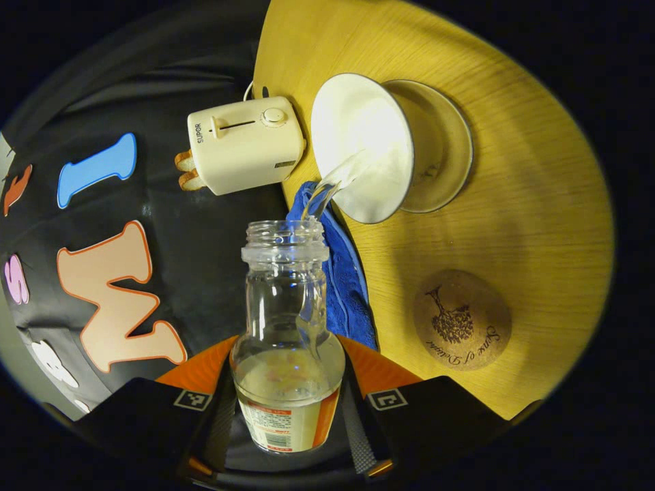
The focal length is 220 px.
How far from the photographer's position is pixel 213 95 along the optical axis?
0.337 m

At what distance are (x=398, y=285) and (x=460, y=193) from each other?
123mm

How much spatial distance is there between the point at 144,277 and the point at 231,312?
0.202 meters

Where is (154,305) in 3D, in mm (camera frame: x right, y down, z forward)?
(-341, 140, 321)

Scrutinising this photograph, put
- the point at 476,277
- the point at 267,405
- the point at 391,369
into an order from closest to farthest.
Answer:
the point at 267,405 < the point at 391,369 < the point at 476,277

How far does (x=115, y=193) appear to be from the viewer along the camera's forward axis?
29.7cm

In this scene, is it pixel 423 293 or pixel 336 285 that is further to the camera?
pixel 336 285

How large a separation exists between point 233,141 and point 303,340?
251mm

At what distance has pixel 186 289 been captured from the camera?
361 mm

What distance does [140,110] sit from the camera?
250mm

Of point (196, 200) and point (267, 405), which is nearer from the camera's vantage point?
point (267, 405)

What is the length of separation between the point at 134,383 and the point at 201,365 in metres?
0.041

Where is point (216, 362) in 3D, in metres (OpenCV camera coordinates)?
(-0.057, 0.072, 0.090)

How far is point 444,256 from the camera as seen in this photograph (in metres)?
0.146

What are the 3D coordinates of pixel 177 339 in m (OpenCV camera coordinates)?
(-0.304, 0.226, 0.335)

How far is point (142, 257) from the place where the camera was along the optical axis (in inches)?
12.53

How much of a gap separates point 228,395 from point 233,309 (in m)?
0.369

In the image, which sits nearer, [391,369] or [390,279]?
[391,369]

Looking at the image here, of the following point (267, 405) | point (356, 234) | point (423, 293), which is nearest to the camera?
point (267, 405)

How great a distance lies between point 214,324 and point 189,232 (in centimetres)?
22.6

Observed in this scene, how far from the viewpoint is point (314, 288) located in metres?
0.098

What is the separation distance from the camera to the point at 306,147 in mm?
281

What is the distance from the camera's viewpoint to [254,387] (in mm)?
77
